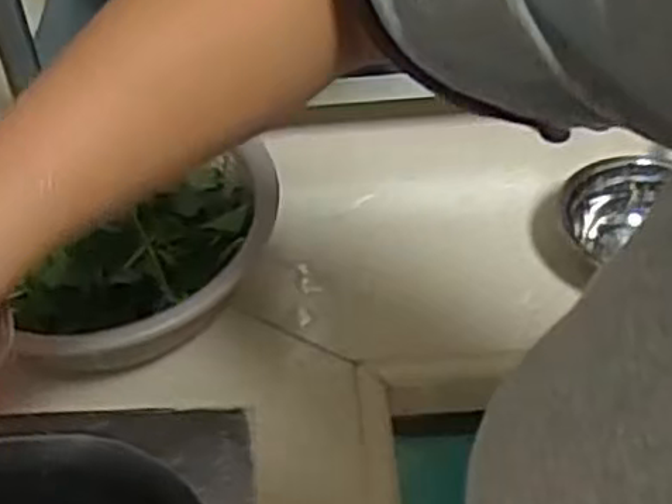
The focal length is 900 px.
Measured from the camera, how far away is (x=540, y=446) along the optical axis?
259 mm

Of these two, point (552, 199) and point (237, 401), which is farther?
point (552, 199)

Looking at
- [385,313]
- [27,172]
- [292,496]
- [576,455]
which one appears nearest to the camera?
[576,455]

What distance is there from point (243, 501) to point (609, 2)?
439 mm

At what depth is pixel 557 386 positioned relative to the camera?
0.856ft

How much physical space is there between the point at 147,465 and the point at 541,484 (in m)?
0.421

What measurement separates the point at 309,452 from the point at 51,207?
0.363 m

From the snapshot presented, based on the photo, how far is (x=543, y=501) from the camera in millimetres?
252

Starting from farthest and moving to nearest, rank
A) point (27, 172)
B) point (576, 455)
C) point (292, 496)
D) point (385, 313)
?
point (385, 313) > point (292, 496) > point (27, 172) > point (576, 455)

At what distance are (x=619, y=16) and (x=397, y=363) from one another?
44.9cm

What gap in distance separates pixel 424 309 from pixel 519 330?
0.071 meters

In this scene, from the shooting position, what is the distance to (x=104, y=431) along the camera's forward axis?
0.638m

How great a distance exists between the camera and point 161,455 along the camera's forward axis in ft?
2.053

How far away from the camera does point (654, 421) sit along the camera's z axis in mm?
228

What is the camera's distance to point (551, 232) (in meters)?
0.726

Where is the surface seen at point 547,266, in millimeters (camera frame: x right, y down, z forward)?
(166, 11, 734)

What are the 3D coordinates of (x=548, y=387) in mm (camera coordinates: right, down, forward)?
(59, 38, 264)

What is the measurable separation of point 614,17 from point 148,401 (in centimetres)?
48.3

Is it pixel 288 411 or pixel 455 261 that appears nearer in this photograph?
pixel 288 411

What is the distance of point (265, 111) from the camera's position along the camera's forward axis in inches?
12.90

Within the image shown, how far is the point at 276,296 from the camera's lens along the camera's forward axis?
2.360 feet

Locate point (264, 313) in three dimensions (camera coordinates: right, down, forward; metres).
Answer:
(-0.057, 0.048, 0.707)

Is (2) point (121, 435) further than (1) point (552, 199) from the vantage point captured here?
No
